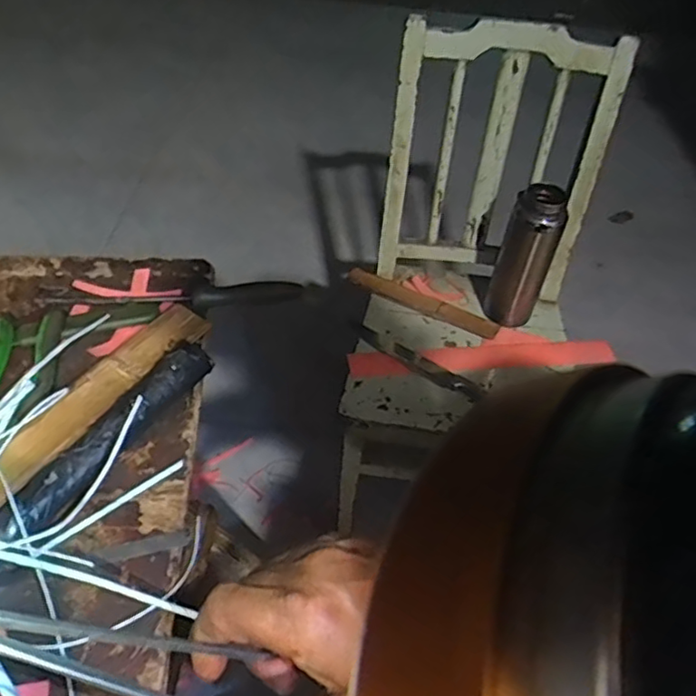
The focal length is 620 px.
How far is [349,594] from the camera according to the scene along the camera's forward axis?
278 millimetres

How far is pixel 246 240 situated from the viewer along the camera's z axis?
1558 mm

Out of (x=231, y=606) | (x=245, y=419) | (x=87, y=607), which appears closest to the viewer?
(x=231, y=606)

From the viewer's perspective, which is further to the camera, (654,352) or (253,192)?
(253,192)

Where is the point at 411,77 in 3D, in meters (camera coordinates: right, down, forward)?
(0.082, -0.348, 0.800)

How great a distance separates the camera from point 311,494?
3.659 ft

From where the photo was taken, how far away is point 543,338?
90.0cm

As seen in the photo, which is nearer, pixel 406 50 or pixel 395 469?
pixel 406 50

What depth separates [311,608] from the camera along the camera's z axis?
27.3cm

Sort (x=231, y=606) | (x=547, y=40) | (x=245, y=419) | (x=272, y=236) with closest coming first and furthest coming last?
(x=231, y=606), (x=547, y=40), (x=245, y=419), (x=272, y=236)

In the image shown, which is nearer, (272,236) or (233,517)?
(233,517)

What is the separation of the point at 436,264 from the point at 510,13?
1.815 meters

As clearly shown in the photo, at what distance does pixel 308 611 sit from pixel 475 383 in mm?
606

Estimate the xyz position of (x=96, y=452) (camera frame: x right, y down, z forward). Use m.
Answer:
(-0.185, 0.077, 0.458)

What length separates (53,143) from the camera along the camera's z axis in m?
1.717

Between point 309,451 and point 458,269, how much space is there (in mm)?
438

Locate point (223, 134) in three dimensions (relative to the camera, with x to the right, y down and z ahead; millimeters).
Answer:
(-356, -610, 1774)

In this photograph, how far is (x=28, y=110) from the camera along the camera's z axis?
1824 mm

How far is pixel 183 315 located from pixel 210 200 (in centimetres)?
106.8

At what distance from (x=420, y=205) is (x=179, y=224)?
0.652 m

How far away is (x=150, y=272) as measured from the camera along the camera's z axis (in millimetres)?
624

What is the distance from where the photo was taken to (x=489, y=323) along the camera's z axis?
0.909m

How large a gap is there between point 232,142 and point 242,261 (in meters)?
0.310
